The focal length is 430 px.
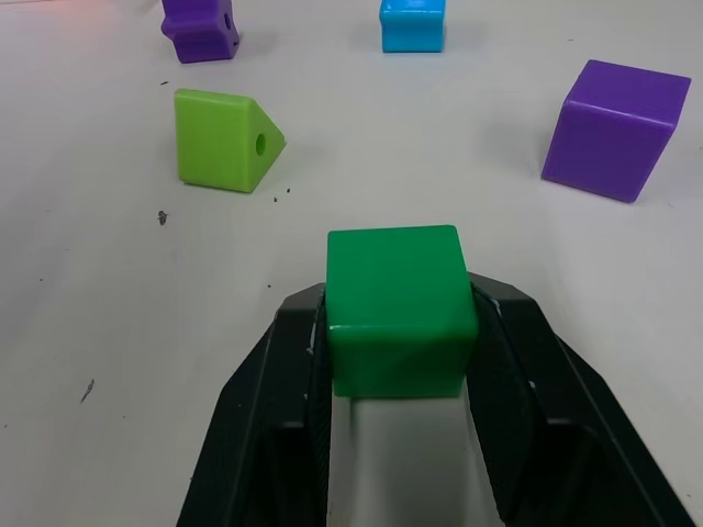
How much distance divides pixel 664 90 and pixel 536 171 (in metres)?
0.039

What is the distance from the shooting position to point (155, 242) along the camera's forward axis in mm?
134

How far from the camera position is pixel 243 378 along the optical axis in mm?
65

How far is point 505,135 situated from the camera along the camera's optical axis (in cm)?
14.9

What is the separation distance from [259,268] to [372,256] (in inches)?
1.75

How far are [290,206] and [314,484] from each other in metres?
0.090

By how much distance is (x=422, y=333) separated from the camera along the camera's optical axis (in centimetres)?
7.7

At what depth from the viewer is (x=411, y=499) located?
0.081m

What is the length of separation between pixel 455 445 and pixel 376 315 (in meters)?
0.033

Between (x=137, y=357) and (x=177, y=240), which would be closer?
(x=137, y=357)

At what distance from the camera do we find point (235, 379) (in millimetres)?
65

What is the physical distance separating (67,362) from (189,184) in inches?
2.75

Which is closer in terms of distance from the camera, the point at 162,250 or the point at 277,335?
the point at 277,335

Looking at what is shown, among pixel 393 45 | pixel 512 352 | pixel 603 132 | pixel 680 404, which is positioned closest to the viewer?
pixel 512 352

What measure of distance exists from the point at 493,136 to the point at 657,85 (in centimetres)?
4.8

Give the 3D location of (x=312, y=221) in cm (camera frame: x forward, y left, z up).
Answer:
(13.2, 1.2, 1.2)

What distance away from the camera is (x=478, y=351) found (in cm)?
7.9

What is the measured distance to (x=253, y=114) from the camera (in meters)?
0.143

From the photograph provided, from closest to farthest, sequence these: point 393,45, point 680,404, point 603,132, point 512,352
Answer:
point 512,352
point 680,404
point 603,132
point 393,45

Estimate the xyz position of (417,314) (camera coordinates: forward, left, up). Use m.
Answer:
(0.079, -0.012, -0.010)

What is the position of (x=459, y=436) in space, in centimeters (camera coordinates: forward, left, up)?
(8.7, -2.2, -3.6)

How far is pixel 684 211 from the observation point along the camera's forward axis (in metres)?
0.120

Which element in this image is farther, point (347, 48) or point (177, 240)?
point (347, 48)
